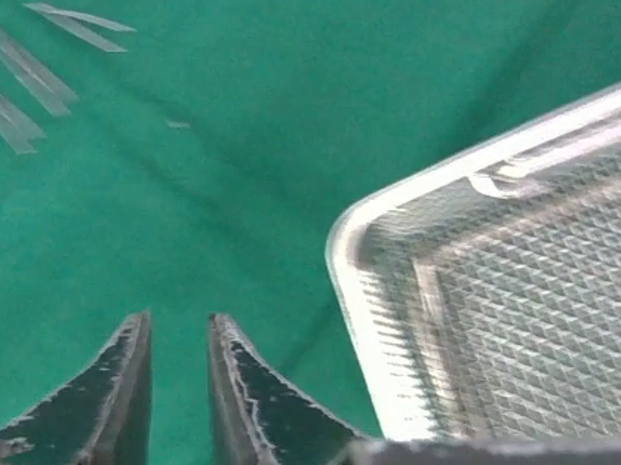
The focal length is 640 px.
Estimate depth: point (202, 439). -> 0.355 m
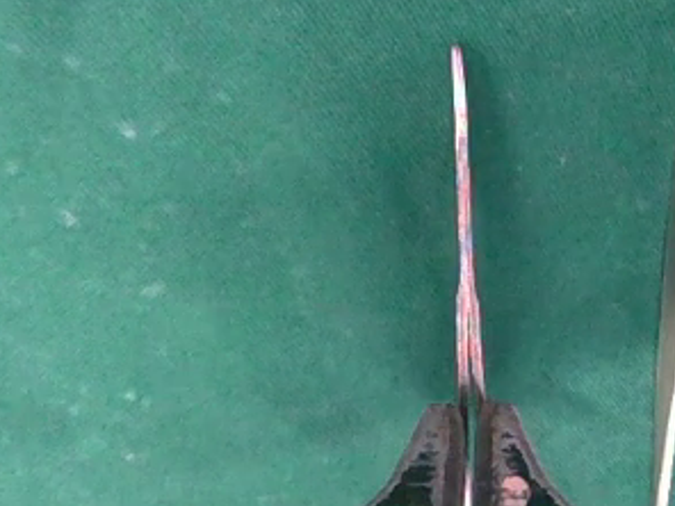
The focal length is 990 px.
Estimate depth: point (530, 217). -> 0.145 m
